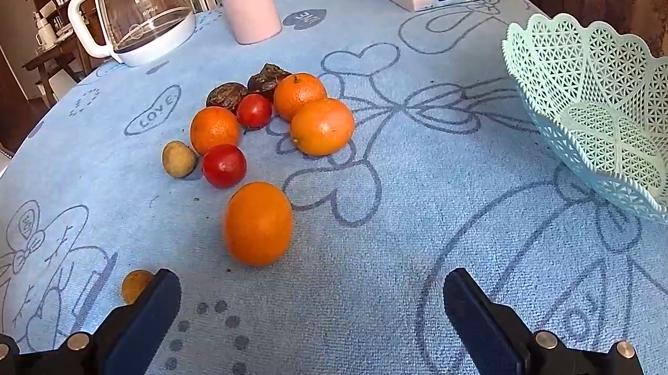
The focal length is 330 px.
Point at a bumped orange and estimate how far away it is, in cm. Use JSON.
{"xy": [258, 223], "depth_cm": 15.2}
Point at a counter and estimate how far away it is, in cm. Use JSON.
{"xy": [365, 364], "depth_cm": 12.2}
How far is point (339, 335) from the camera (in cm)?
13.3
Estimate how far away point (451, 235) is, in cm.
15.5
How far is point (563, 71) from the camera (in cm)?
19.8
